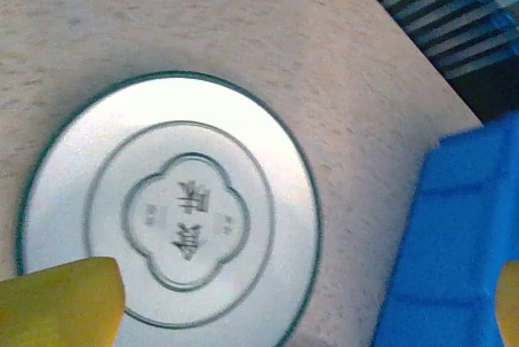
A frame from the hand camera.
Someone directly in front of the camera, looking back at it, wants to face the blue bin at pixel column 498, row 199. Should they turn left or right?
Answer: left
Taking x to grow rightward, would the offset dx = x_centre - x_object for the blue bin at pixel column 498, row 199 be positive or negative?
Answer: negative
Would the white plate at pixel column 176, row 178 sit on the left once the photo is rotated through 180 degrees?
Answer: no
